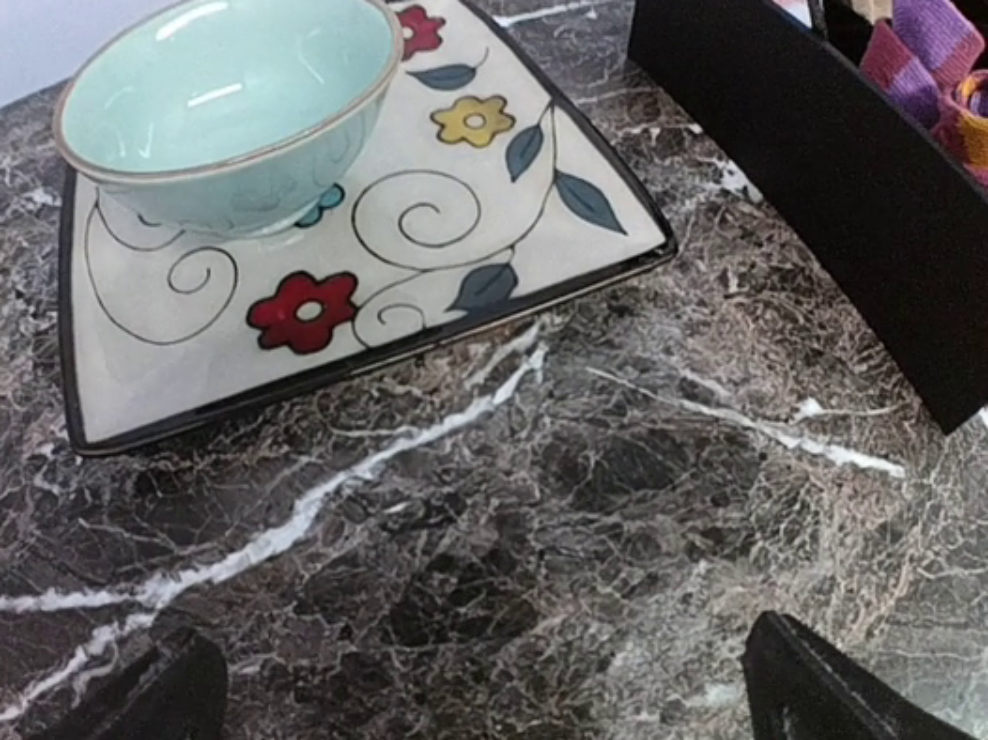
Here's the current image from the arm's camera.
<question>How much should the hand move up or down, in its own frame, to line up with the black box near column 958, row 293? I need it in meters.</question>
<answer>0.028 meters up.</answer>
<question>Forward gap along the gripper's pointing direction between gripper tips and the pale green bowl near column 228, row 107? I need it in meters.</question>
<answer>About 0.175 meters.</answer>
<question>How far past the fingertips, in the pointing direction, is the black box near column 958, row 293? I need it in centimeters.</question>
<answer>About 9.6 centimeters.</answer>
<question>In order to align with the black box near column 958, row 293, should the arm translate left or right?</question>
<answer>Right.</answer>
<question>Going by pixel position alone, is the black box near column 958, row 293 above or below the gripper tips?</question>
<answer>Above.</answer>
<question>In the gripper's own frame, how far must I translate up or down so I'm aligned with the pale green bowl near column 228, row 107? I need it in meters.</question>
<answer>0.072 meters up.</answer>
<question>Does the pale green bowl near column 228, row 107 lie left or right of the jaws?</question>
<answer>Left.</answer>
